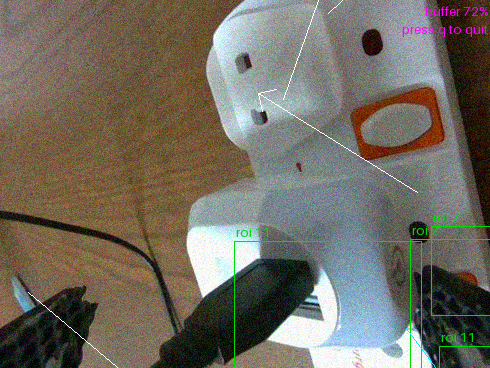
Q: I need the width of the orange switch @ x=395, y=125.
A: 1.5cm.
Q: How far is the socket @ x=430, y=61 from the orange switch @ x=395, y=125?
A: 1.8cm.
